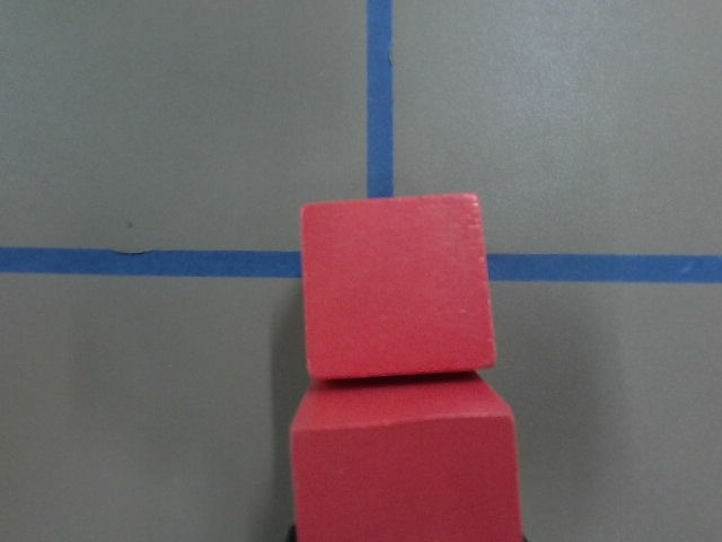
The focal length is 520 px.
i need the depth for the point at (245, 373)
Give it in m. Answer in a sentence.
The range from the camera to the point at (245, 373) is 0.192 meters.

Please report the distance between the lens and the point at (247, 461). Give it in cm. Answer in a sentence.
The point at (247, 461) has a depth from the camera of 18.7 centimeters.

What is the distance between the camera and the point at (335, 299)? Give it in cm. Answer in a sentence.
From the lens, the point at (335, 299) is about 14.5 centimeters away.

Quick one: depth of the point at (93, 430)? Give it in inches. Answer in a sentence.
From where the picture was taken, the point at (93, 430) is about 7.6 inches away.

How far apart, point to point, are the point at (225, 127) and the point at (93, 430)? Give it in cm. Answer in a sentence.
In the real scene, the point at (225, 127) and the point at (93, 430) are separated by 12.6 centimeters, point to point.

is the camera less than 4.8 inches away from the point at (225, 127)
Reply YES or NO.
NO

